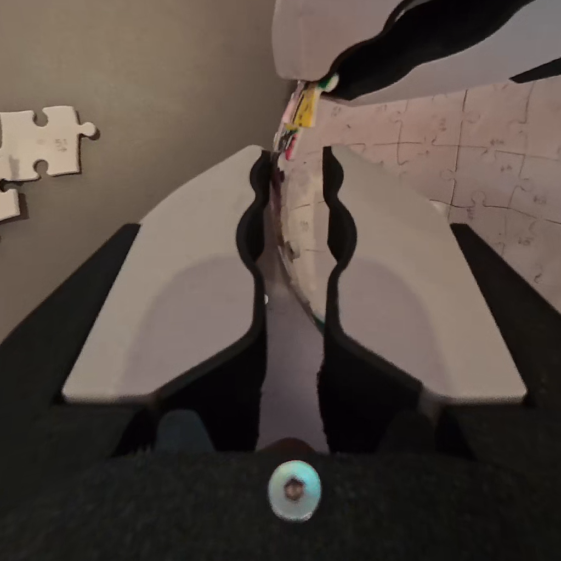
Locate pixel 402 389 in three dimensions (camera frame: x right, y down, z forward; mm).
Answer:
(18, 15, 69)

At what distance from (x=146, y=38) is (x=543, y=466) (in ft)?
0.631

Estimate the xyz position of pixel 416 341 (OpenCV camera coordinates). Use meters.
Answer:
(0.022, 0.009, 0.073)

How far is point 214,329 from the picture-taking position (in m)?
0.076

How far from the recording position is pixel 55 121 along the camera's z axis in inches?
6.74

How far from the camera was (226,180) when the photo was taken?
0.106 metres

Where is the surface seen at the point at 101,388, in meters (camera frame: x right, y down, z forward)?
(-0.025, 0.014, 0.070)

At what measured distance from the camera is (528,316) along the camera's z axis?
0.247 ft

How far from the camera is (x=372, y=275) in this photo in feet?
0.271

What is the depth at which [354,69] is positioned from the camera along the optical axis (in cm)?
10.8

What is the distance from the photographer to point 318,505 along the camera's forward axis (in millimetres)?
55

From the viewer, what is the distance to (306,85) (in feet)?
0.381

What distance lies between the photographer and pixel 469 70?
3.75 inches
